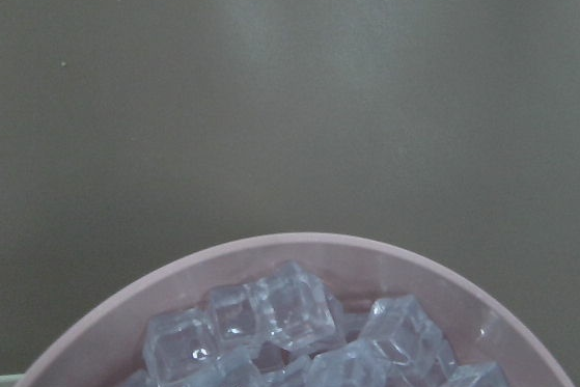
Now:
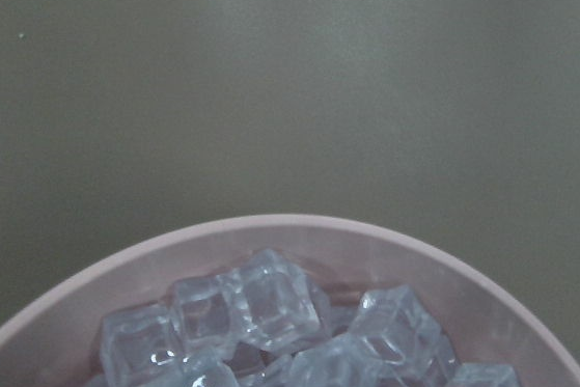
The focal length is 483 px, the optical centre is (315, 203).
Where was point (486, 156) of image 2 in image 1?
[484, 175]
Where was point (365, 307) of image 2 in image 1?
[375, 314]
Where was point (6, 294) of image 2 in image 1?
[54, 300]
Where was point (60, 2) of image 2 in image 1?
[97, 34]
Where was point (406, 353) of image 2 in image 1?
[411, 355]
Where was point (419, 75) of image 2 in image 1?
[423, 100]
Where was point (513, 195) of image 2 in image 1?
[509, 211]
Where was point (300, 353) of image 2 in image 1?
[318, 355]
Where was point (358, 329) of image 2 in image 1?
[369, 333]
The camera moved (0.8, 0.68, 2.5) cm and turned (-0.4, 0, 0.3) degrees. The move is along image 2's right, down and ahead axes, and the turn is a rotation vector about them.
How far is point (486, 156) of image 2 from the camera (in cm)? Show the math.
In image 1: (484, 175)
Lens distortion: small
With the camera's turn undone = (484, 175) rotated by (0.4, 0, -0.3) degrees = (484, 171)
Shift in y = 171 - 156 = 15 px
Pixels from centre = 171 - 203 = -32 px
Depth = (focal length × move down - pixels from centre × move ahead) / shift = (483 × 0.68 - (-32) × 2.5) / 15 = (328.44 - (-80)) / 15 = 408.44 / 15 = 27.2 cm
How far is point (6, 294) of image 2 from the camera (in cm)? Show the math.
In image 1: (54, 300)
Lens distortion: small
With the camera's turn undone = (54, 300) rotated by (0.4, 0, -0.3) degrees = (55, 298)
Shift in x = 55 - 6 = 49 px
Pixels from centre = 55 - 315 = -260 px
Depth = (focal length × move right - pixels from centre × move ahead) / shift = (483 × 0.8 - (-260) × 2.5) / 49 = (386.4 - (-650)) / 49 = 1036.4 / 49 = 21.2 cm
